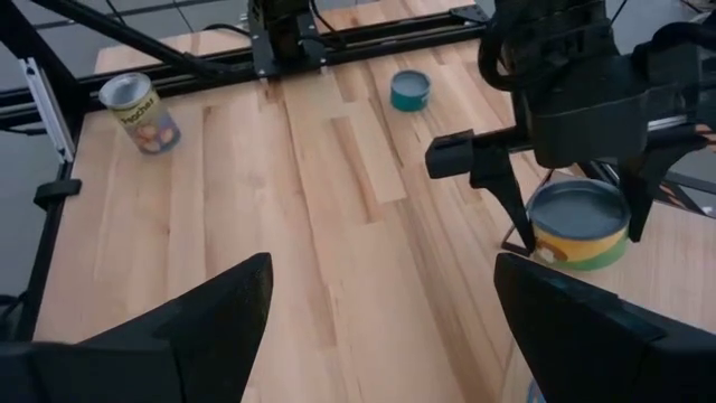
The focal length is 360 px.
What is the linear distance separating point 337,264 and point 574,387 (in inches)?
14.96

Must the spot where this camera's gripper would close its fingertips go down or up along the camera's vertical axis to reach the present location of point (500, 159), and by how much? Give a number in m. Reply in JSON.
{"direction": "up", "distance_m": 0.050}

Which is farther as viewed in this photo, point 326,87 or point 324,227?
point 326,87

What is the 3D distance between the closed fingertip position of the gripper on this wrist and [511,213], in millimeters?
187

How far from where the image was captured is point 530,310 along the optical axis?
0.296 feet

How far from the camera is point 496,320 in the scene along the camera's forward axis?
1.328 ft

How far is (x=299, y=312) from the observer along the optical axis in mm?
417

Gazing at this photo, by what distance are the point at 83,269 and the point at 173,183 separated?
15.5 centimetres

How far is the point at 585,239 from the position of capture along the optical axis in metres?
0.24

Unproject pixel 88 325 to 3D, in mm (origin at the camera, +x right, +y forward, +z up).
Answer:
(-310, 418, -139)

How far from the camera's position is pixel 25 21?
0.50 m

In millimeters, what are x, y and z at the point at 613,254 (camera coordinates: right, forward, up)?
(175, 247, -34)

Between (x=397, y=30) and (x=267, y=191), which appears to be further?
(x=397, y=30)

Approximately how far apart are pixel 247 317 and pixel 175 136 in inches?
21.95

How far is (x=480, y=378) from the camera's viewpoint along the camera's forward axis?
374 mm

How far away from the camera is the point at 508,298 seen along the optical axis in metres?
0.10

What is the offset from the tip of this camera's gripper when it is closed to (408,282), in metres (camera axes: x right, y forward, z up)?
(0.051, 0.324, -0.074)

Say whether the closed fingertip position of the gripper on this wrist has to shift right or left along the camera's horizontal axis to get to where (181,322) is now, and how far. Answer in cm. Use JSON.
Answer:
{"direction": "left", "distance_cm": 4.2}

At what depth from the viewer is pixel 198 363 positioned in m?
0.07

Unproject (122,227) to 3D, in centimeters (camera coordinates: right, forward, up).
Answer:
(-31.6, 48.9, -3.1)

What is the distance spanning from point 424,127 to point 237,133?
29.4cm

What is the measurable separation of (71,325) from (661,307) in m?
0.58

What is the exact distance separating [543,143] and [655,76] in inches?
3.04

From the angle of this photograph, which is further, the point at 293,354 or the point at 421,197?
the point at 421,197

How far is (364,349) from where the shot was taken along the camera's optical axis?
0.39m

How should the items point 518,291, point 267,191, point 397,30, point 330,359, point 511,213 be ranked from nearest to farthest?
point 518,291 → point 511,213 → point 330,359 → point 267,191 → point 397,30

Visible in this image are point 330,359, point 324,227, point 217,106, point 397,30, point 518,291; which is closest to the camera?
point 518,291
